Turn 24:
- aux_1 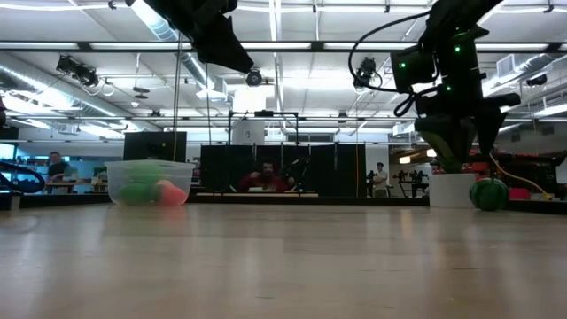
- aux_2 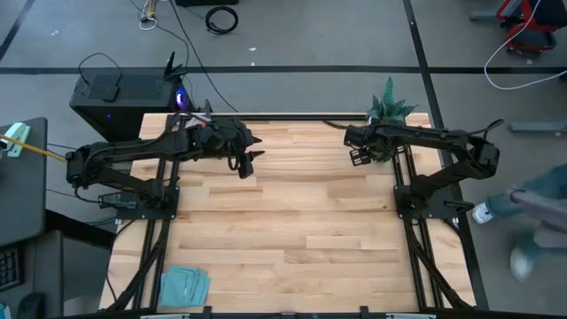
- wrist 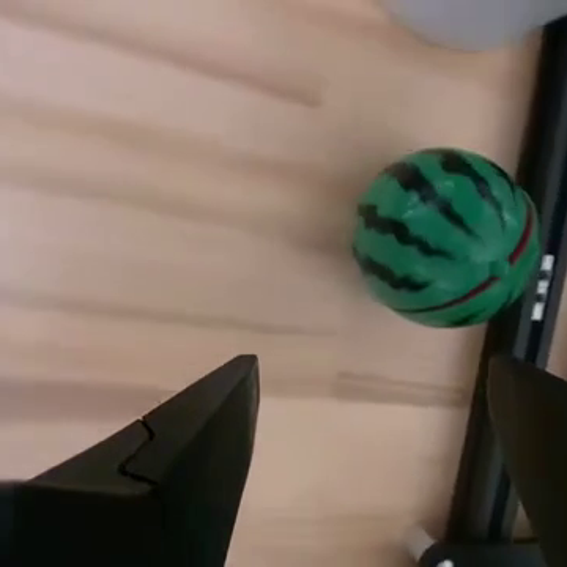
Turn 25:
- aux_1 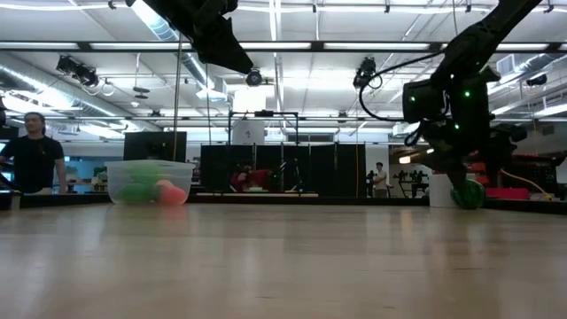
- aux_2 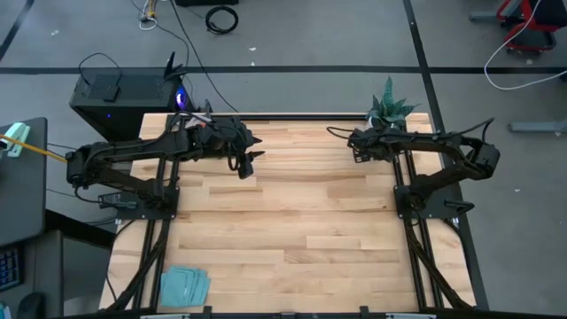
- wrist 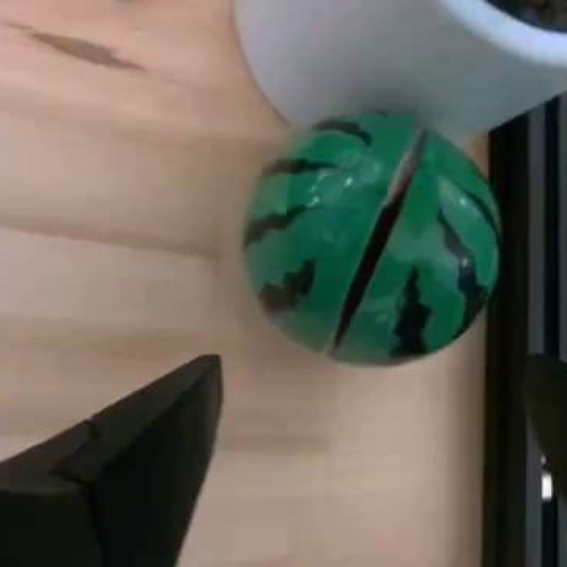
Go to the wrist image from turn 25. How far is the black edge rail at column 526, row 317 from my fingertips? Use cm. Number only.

7

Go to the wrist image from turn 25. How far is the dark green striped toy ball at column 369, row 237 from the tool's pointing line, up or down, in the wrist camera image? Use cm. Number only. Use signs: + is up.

3

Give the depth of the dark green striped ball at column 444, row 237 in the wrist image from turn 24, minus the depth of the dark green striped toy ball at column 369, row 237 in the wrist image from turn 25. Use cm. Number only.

5

